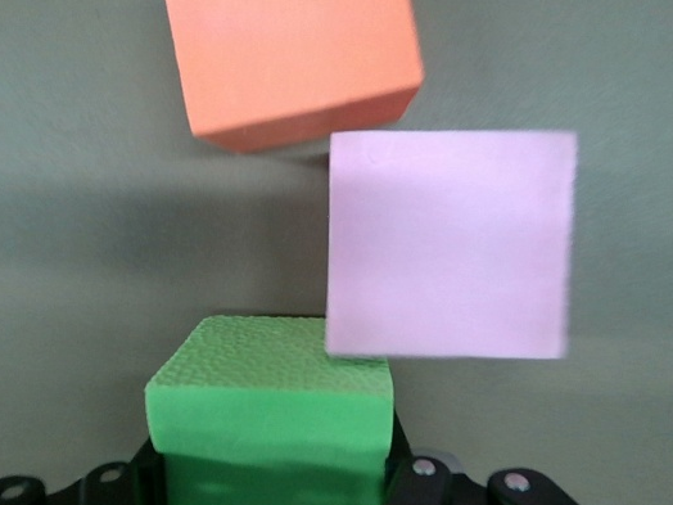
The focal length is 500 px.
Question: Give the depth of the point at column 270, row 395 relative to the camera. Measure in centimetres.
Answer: Close to 12.3 centimeters.

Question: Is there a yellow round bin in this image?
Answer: Nope.

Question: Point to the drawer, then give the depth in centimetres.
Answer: I don't see any drawer in this image.

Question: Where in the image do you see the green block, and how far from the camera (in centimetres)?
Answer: column 272, row 416, 12.4 centimeters

